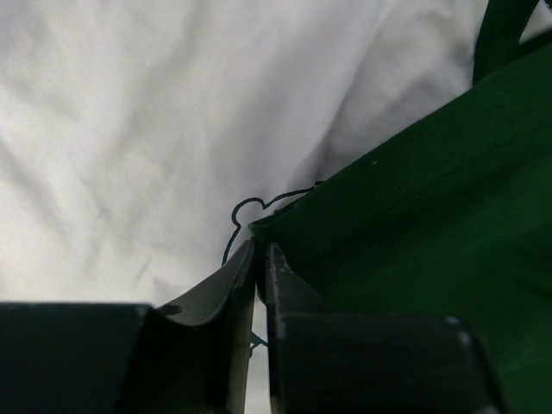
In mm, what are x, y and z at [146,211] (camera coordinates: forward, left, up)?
(154, 59, -1)

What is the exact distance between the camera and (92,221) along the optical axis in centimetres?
15.2

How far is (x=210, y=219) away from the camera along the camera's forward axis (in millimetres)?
159

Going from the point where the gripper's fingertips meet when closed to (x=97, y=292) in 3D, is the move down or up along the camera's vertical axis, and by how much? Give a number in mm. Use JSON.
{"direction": "down", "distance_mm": 22}

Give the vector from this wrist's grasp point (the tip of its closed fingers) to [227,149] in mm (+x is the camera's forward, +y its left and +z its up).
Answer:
(4, 16, 45)

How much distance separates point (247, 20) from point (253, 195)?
0.076m

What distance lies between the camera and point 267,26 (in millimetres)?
145

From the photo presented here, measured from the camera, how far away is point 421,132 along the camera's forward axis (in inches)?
6.17

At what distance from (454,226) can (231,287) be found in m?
0.119

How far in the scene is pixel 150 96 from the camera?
0.145 metres

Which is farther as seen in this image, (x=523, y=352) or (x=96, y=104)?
(x=523, y=352)

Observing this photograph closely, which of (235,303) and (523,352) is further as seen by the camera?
(523,352)

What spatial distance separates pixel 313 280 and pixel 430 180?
71mm

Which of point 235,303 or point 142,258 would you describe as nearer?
point 235,303

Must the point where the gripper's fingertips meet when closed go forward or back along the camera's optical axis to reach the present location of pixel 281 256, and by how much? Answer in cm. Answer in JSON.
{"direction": "back", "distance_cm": 2.6}

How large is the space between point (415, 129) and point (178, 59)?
11.1cm

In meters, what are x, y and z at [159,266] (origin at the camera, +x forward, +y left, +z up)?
(0.160, 0.055, -0.027)

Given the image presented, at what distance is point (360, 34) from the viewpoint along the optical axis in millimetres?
150

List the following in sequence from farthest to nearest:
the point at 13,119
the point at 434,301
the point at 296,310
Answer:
the point at 434,301 > the point at 13,119 > the point at 296,310

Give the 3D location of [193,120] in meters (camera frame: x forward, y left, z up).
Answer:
(0.149, 0.036, 0.039)

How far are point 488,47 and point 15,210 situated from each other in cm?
22.9

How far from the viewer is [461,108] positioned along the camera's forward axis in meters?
0.154

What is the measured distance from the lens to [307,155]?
159 mm

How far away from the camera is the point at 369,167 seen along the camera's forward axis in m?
0.155

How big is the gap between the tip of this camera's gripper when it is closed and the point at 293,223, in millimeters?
19

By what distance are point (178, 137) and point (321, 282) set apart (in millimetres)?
93

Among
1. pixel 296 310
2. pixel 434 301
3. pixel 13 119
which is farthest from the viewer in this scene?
pixel 434 301
